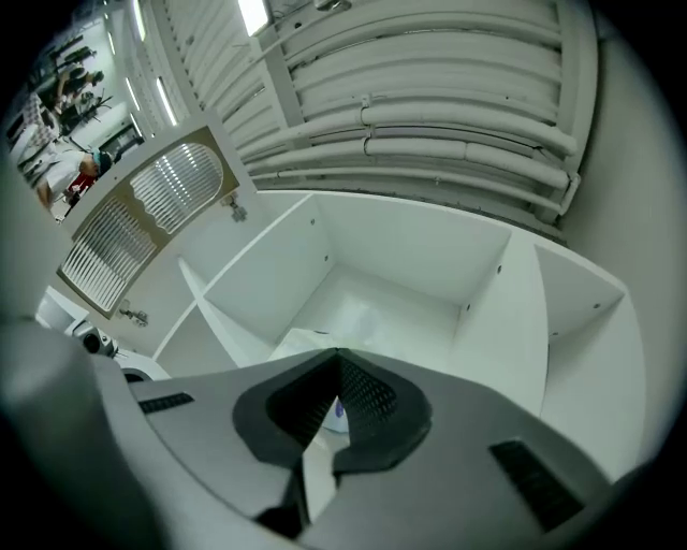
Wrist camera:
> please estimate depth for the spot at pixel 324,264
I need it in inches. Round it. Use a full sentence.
The depth of the spot at pixel 324,264 is 19 inches.
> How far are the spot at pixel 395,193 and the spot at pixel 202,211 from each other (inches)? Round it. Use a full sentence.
Going straight from the spot at pixel 395,193 to the spot at pixel 202,211 covers 37 inches.
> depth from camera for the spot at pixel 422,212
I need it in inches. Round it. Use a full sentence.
Relative to the camera, the spot at pixel 422,212 sits at a depth of 10 inches.
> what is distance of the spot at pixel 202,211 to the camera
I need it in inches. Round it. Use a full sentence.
The spot at pixel 202,211 appears at a camera distance of 14 inches.
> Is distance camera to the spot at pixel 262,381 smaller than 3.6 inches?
Yes.
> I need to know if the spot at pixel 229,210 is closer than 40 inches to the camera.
Yes.
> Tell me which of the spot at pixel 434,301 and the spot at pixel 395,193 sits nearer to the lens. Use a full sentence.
Comparing the spot at pixel 434,301 and the spot at pixel 395,193, the smaller distance from the camera belongs to the spot at pixel 434,301.
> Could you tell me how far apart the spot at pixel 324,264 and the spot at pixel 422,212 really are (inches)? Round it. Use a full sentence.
The spot at pixel 324,264 and the spot at pixel 422,212 sit about 12 inches from each other.
